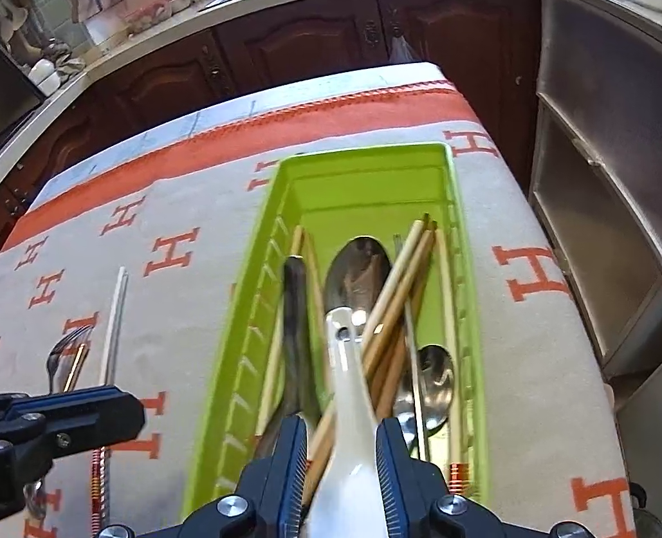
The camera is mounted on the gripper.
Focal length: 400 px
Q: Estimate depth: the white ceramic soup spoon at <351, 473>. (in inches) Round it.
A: 6
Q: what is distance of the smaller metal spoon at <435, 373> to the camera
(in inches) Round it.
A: 7
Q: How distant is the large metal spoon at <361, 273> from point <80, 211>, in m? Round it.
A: 0.41
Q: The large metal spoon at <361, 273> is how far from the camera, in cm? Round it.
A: 22
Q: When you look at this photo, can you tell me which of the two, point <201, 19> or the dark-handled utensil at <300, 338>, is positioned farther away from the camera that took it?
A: point <201, 19>
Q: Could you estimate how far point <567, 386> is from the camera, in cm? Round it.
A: 17
